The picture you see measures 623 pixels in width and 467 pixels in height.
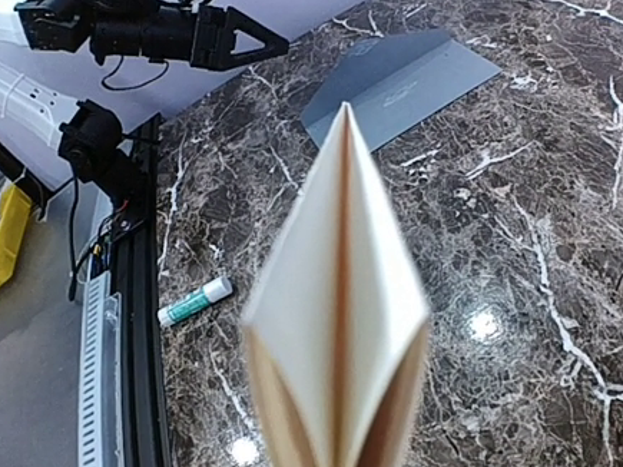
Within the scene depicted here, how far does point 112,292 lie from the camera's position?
22.77 inches

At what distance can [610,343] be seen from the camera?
27.8cm

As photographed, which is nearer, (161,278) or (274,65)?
(161,278)

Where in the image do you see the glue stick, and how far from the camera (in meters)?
(194,302), 0.471 meters

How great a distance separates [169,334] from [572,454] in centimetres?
38.5

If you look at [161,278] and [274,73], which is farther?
[274,73]

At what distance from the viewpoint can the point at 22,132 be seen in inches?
31.35

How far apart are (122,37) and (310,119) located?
0.801ft

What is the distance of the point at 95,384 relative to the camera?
1.601ft

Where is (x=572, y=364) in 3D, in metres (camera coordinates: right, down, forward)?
(0.171, 0.086, 0.284)

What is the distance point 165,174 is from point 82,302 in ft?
0.73

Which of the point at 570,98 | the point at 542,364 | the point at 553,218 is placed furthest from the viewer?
the point at 570,98

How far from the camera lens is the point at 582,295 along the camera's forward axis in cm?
30.8

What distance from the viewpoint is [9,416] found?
53.4cm

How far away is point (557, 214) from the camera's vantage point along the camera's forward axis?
356 mm

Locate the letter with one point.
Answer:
(337, 353)

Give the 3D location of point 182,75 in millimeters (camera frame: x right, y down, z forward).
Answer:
(-225, -273, 803)

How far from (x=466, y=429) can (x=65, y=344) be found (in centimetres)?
49.2

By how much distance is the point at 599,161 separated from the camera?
36.4 centimetres
